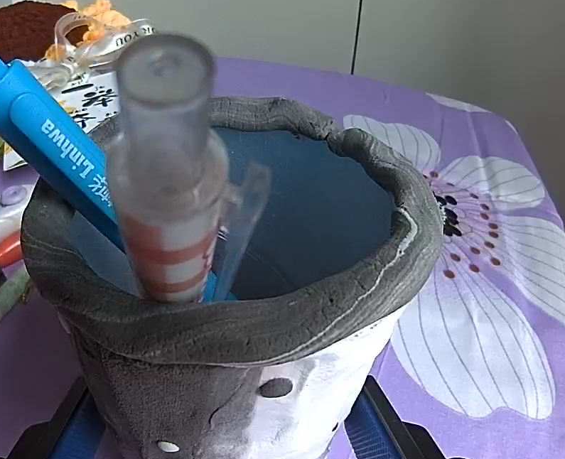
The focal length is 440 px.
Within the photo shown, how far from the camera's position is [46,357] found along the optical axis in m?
0.145

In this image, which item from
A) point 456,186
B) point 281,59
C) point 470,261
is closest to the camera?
point 470,261

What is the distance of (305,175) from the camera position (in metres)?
0.097

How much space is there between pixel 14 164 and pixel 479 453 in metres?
0.262

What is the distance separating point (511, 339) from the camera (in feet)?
0.580

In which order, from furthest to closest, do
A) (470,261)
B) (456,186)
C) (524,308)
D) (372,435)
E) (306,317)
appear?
(456,186)
(470,261)
(524,308)
(372,435)
(306,317)

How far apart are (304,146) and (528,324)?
0.158 meters

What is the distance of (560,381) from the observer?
0.524ft

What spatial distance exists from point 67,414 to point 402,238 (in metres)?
0.079

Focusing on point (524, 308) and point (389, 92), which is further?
point (389, 92)

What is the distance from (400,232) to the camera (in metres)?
0.065

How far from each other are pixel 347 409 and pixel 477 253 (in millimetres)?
165

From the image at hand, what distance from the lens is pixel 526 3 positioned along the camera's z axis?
482 mm

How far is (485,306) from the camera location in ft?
0.628

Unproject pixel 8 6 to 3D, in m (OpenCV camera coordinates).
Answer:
(-0.235, -0.209, 0.301)

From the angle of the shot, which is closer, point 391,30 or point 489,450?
point 489,450

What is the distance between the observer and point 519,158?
319 millimetres

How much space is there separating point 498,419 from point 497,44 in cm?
55.8

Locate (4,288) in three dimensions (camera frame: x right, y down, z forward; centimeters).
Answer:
(-11.9, 2.4, 16.1)

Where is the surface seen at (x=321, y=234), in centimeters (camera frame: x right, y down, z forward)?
(0.9, 0.1, 9.8)

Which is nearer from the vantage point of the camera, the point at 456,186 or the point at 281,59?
the point at 456,186

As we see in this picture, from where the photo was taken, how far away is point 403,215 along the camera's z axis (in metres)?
0.069

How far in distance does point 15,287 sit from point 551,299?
0.856 ft
